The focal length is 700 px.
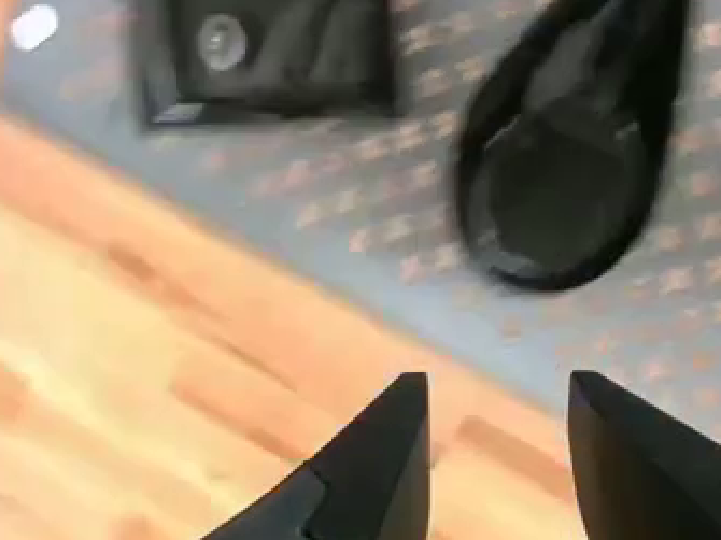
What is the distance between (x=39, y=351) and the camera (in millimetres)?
442

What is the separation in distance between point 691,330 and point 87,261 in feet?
1.12

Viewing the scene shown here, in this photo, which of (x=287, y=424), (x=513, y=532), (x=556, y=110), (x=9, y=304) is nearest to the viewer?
(x=556, y=110)

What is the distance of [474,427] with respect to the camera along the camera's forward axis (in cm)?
36.7

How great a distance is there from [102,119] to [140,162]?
0.02 meters

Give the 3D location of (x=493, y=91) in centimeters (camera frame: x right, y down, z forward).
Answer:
(3.3, -4.3, 16.8)

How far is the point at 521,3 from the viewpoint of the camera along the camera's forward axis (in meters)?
0.17

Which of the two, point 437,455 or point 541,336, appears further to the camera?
point 437,455

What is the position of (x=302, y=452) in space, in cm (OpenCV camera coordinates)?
(-3.2, 10.4, 40.3)

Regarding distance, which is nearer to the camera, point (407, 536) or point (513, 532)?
point (407, 536)

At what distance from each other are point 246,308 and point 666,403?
256mm

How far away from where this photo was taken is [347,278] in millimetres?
203

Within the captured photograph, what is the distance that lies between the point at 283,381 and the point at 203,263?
0.08 m

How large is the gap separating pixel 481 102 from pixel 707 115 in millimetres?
56

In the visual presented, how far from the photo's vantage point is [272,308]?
1.272 feet

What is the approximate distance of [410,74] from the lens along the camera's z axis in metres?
0.18

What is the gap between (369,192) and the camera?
0.20 m

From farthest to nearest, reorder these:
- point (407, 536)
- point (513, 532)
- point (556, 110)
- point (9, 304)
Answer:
1. point (9, 304)
2. point (513, 532)
3. point (556, 110)
4. point (407, 536)

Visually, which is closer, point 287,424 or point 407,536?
point 407,536

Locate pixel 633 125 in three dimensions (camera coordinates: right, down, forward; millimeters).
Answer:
(63, -33, 156)

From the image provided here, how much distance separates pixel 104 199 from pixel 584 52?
313 mm

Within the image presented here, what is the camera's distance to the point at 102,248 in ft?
1.35

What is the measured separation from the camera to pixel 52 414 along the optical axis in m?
0.45
